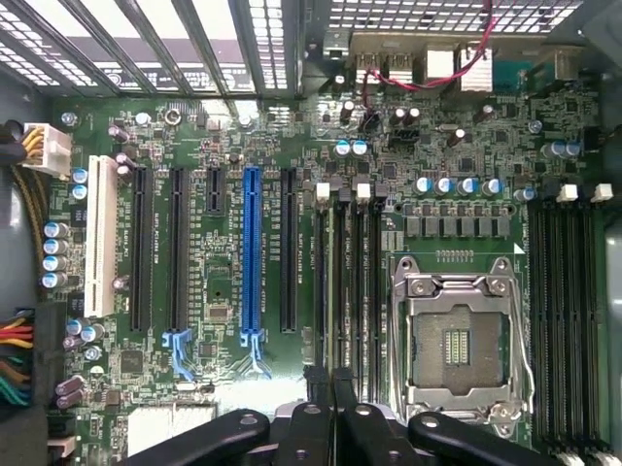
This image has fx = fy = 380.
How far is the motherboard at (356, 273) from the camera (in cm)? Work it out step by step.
Physical size: about 27.2 cm
Edge pixels: (44, 282), (530, 269)
Size in pixels = sqrt((530 - 44)^2 + (282 - 269)^2) = 486 px
Distance = focal length * physical size / size in pixels = 380 * 27.2 / 486 = 21.3 cm
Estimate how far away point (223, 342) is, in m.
0.213
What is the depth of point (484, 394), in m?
0.212
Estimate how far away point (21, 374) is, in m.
0.183
